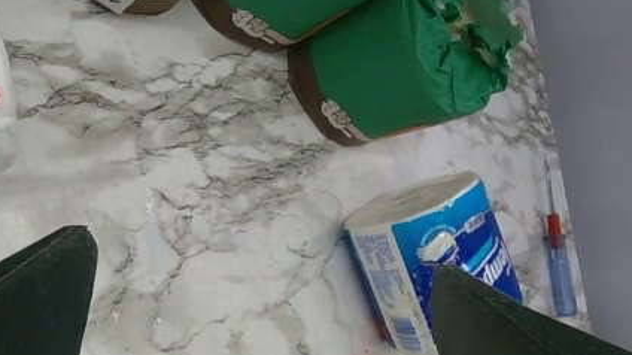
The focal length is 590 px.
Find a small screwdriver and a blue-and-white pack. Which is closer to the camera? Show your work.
Small screwdriver: pixel (561, 269), depth ≈ 68.3 cm
Blue-and-white pack: pixel (418, 228), depth ≈ 40.3 cm
Comparison: 40.3 < 68.3
Closer: blue-and-white pack
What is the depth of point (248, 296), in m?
0.407
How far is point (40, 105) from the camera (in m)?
0.335
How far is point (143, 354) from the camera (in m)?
0.351
